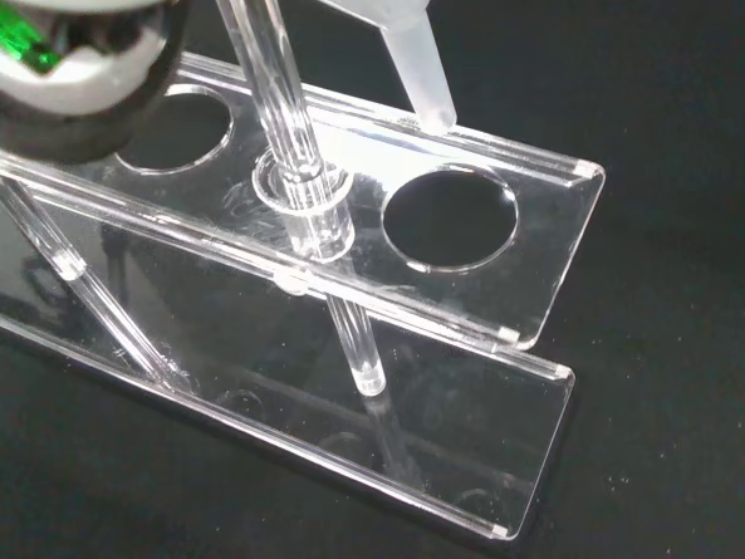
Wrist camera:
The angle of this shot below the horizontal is 55 degrees.
